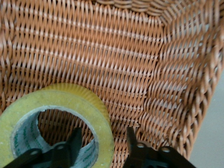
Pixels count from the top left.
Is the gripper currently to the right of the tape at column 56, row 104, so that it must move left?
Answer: yes
